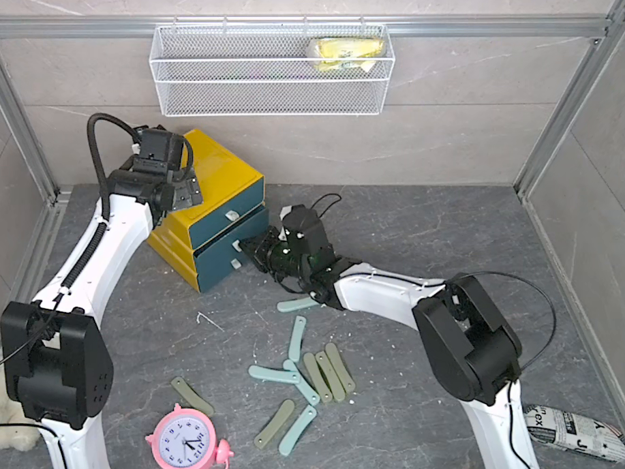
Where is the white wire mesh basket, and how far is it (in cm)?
(307, 69), 91.2 cm
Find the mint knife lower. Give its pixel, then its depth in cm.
(288, 444), 84.4 cm
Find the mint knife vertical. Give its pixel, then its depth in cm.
(296, 342), 96.3 cm
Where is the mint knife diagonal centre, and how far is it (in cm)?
(307, 393), 89.7 cm
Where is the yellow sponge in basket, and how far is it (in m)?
(333, 54), 0.865 m
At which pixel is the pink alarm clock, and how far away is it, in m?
(185, 442), 0.822 m
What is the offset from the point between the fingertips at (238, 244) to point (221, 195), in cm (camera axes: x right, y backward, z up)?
-2.8, 7.2, 9.2
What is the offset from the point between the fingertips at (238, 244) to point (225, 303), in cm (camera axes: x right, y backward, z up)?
-2.9, -4.1, -12.3
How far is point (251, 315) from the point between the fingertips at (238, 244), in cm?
15.0
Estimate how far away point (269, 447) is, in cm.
84.4
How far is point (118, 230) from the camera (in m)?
0.591
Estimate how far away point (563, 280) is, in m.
1.122
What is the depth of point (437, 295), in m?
0.609
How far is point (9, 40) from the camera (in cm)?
96.9
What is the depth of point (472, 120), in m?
1.112
